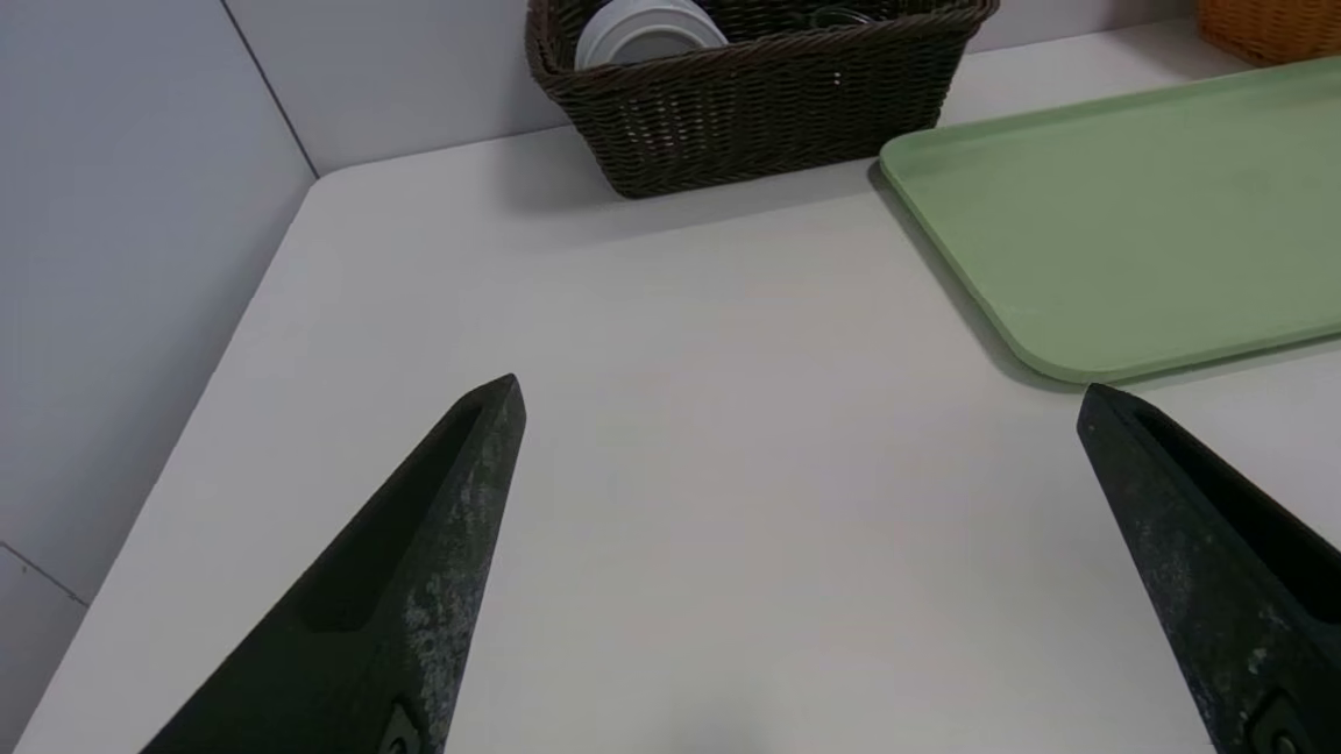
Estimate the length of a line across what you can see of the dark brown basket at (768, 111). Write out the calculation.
True span ~ 25.6 cm
Edges: (550, 99), (944, 99)
Span in the image = 944 - 550 = 394 px
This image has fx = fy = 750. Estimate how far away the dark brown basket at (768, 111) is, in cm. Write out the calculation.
Depth = focal length * true span / span in the image = 750 * 25.6 / 394 = 48.7 cm
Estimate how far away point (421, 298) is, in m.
0.463
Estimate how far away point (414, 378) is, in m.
0.404
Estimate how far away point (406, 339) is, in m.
0.433
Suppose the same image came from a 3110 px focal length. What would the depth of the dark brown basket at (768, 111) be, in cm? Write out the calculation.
Depth = focal length * true span / span in the image = 3110 * 25.6 / 394 = 202.1 cm
